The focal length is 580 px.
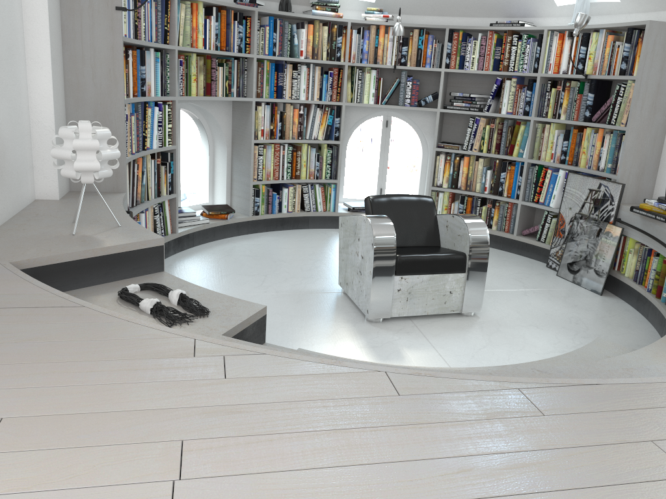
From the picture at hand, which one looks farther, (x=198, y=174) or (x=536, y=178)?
(x=198, y=174)

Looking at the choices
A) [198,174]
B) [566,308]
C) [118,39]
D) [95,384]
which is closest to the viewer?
[95,384]

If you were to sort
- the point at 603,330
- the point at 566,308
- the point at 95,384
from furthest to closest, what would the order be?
1. the point at 566,308
2. the point at 603,330
3. the point at 95,384

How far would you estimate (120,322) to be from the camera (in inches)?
72.2

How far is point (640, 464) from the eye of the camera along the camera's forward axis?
4.25ft

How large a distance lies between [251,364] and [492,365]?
6.53ft

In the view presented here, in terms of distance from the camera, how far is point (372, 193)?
31851 millimetres

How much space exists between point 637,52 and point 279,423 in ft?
14.0

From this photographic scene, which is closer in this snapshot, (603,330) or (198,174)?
(603,330)

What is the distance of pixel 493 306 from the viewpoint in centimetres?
411

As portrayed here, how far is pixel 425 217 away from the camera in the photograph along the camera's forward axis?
4145 millimetres

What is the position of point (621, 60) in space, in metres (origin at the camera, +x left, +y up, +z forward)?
(-2.25, 1.34, 4.50)

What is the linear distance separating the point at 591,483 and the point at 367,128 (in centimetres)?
3041

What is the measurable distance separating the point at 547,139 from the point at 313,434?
4508mm

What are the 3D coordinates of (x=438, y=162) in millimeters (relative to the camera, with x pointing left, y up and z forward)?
(-1051, 696, 5770)

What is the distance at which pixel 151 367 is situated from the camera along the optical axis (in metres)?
1.57

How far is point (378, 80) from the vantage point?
571cm

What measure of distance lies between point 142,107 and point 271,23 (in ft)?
5.48

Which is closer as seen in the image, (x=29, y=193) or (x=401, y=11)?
(x=29, y=193)

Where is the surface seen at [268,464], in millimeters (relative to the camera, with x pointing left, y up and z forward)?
(134, -488, 1209)

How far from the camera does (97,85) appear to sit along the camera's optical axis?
3544 millimetres

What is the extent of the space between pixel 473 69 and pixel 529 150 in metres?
0.94

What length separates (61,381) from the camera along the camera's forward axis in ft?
4.83
